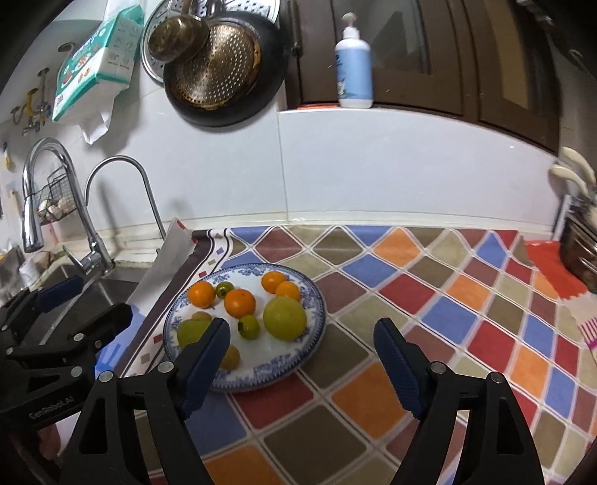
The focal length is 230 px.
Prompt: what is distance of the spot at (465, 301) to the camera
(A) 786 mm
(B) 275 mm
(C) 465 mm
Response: B

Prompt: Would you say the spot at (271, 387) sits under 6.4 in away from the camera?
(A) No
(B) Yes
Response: A

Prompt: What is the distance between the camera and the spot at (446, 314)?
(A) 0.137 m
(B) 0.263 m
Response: B

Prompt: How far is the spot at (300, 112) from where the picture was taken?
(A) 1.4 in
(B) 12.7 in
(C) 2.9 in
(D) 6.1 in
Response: B

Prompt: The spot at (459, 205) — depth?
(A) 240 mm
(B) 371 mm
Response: B

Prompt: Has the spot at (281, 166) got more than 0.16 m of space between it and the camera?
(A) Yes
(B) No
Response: A

